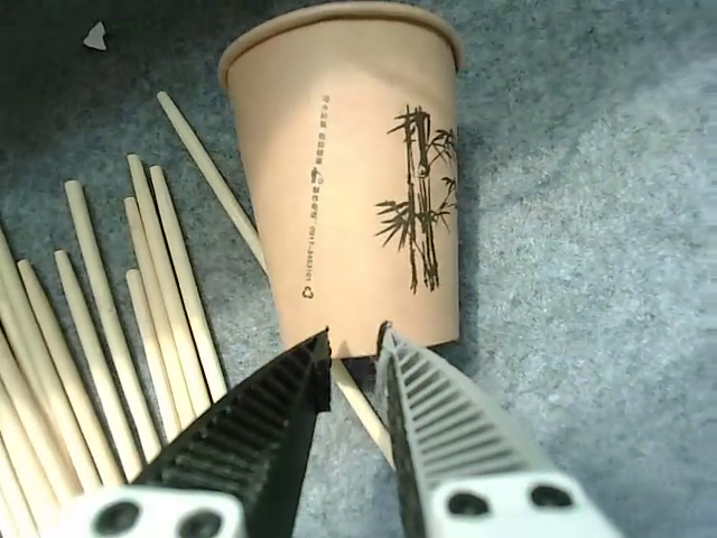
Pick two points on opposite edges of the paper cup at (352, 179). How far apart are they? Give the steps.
Actual size: about 6.3 cm
Edges: (250, 196), (456, 163)
Apparent size = sqrt((456 - 250)^2 + (196 - 163)^2) = 209 px
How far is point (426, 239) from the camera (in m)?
0.14
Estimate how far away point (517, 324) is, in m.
0.18
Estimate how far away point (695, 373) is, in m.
0.18
